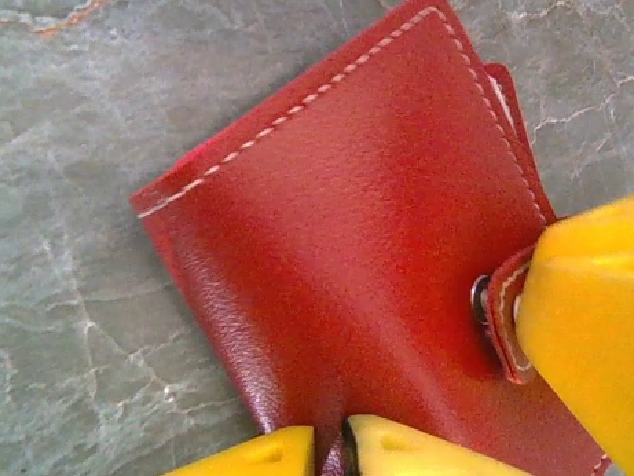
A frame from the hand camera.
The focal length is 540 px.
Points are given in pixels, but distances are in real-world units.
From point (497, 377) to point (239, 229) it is 0.058 metres.
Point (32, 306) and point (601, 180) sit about 0.133 metres from each other.
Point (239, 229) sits 0.085 metres from the camera.
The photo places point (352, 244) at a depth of 0.091 metres.
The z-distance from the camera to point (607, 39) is 0.139 metres.
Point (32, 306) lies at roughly 0.081 metres from the camera.
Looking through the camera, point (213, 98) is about 0.093 metres away.
